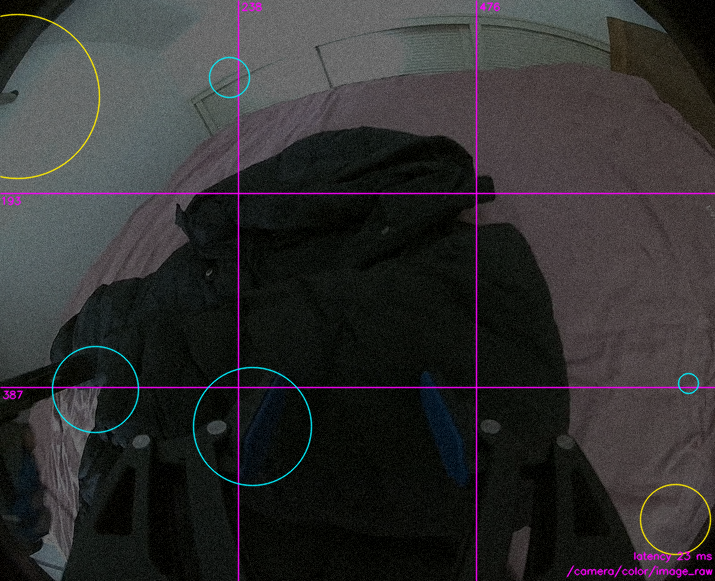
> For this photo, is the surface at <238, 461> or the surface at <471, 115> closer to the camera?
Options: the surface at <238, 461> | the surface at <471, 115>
the surface at <238, 461>
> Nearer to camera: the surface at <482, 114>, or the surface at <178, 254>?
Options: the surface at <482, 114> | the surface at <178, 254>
the surface at <178, 254>
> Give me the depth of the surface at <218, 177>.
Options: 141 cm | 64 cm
64 cm
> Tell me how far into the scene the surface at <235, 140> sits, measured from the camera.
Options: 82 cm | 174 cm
82 cm
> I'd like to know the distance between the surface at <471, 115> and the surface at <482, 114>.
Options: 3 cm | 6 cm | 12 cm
3 cm
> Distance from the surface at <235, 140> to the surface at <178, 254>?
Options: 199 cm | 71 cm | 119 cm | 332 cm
71 cm
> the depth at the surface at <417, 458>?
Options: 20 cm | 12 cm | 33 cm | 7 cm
12 cm
